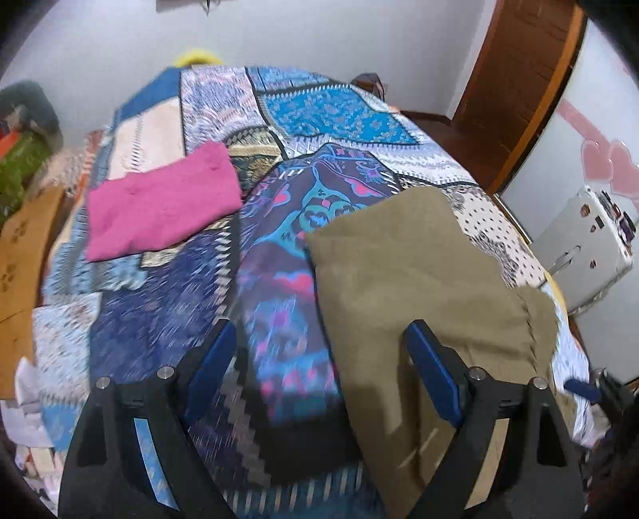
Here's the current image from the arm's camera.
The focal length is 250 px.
measured depth of point (413, 234): 189mm.
point (403, 56) distance from point (140, 394): 2006mm.
distance point (413, 234) to point (232, 289): 150mm.
